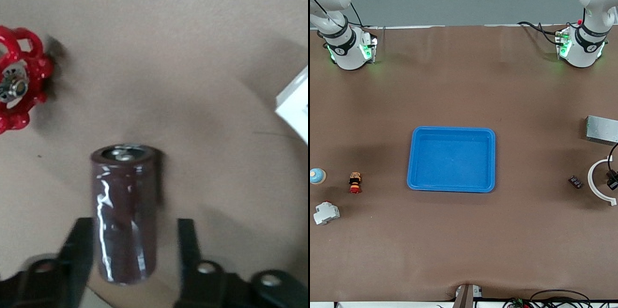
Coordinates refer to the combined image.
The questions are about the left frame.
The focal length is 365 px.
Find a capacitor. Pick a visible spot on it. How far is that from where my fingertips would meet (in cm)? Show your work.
Where the fingertips would meet: pixel (133, 251), depth ≈ 16.4 cm
Capacitor: pixel (127, 212), depth ≈ 16.1 cm
Ahead = object depth - fingertip depth = 16.1 - 16.4 = -0.3 cm
Right of the fingertips ≈ -0.2 cm
Down from the fingertips ≈ -1.9 cm
Total distance = sqrt(ahead^2 + right^2 + down^2) = sqrt((-0.3)^2 + (-0.2)^2 + (-1.9)^2) = 1.9 cm
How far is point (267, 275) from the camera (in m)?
0.110
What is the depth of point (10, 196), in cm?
21.2
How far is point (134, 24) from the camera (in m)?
0.171
